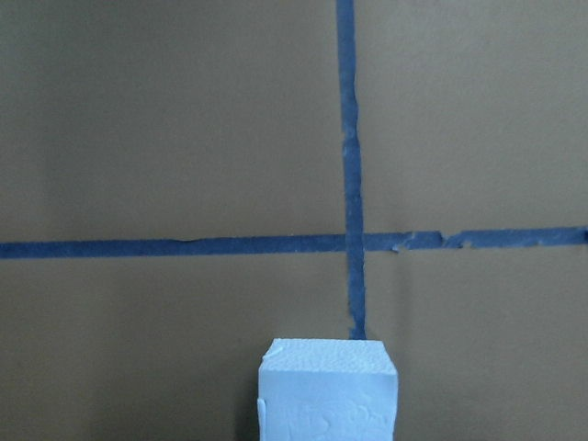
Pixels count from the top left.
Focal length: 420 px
Quick one: depth of the spot at column 195, row 329?
(A) 22.0 cm
(B) 36.9 cm
A
What distance is the spot at column 499, row 212 from the camera at?
(A) 21.1 cm
(B) 10.8 cm
A
Depth estimate for the spot at column 7, row 215, please.
(A) 22.0 cm
(B) 13.1 cm
(C) 36.8 cm
(D) 7.8 cm
A
If I'm looking through this camera, how far away is the spot at column 552, row 303?
(A) 20.6 cm
(B) 45.1 cm
A
distance camera the spot at column 165, row 117
(A) 21.9 cm
(B) 9.3 cm
(C) 14.3 cm
A
What's the as-the-crow-flies distance from the spot at column 499, row 212 to the spot at column 50, row 69?
(A) 24.0 cm
(B) 52.2 cm
A
What's the distance from my viewpoint to the spot at column 50, row 69?
(A) 21.9 cm
(B) 44.0 cm
A
